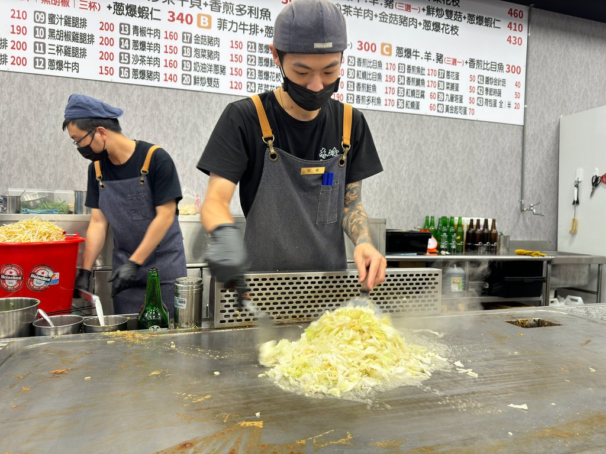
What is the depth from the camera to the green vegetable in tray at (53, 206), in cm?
333.4
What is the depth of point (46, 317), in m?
1.58
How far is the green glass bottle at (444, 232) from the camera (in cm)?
450.0
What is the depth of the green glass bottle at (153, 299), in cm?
166.0
